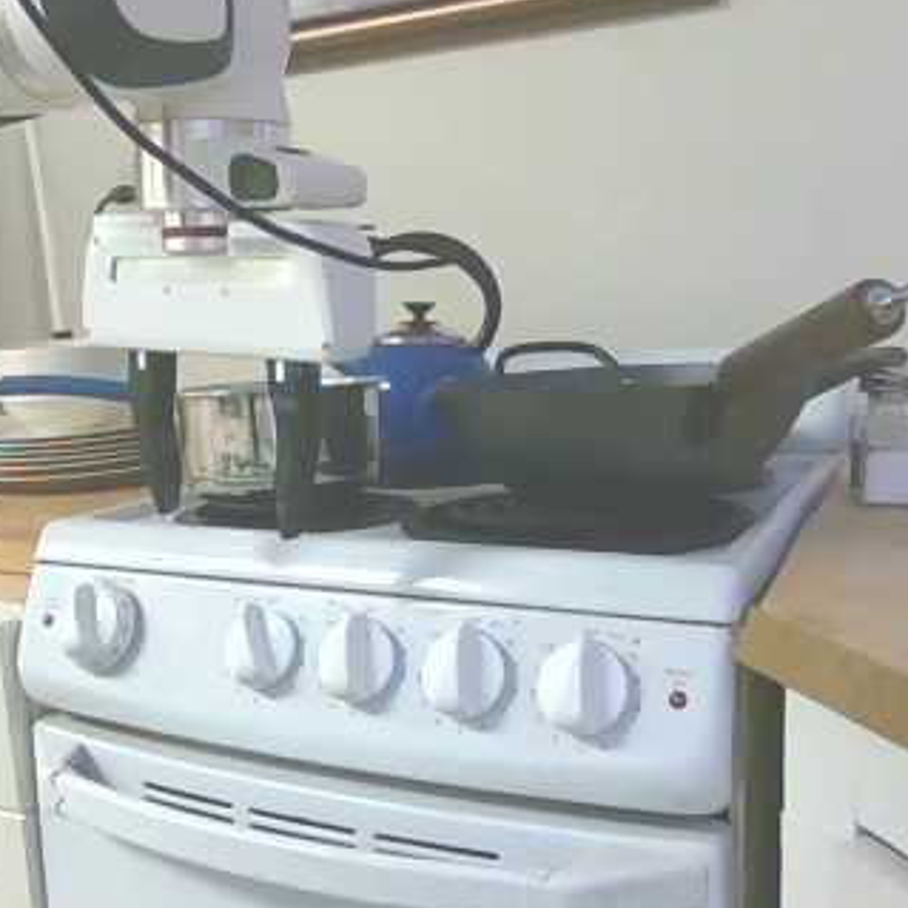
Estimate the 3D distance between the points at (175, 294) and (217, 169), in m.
0.087
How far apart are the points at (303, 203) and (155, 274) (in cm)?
12.7
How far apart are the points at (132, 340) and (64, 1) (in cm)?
21.6
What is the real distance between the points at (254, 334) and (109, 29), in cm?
17.0
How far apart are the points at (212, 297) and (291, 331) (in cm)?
6.0
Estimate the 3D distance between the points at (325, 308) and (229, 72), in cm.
13.2
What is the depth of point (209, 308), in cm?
62.3
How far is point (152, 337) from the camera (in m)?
0.654
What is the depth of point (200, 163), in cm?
58.3
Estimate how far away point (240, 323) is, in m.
0.610
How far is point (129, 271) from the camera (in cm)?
66.2
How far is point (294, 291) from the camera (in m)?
0.585
